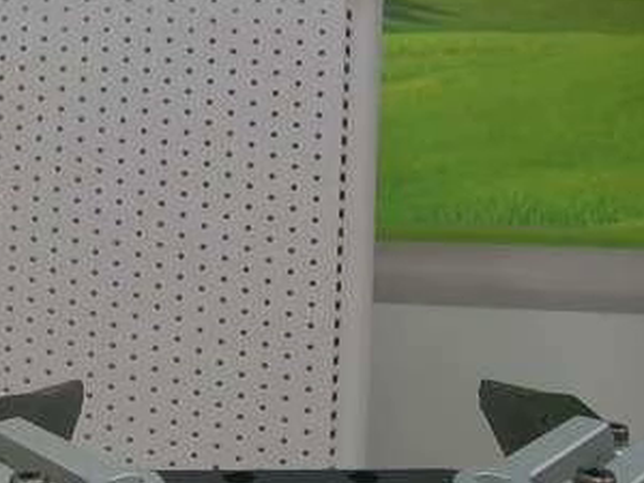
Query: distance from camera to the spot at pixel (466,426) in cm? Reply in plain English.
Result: It's 117 cm away.
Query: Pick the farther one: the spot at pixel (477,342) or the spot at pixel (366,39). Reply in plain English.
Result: It would be the spot at pixel (477,342).
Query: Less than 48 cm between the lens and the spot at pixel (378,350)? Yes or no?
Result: no
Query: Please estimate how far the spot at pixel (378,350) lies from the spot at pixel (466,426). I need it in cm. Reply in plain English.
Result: Approximately 15 cm.
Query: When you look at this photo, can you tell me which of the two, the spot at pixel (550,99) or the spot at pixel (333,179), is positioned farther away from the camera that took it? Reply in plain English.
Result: That's the spot at pixel (550,99).
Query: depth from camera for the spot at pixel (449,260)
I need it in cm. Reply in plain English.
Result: It's about 117 cm away.
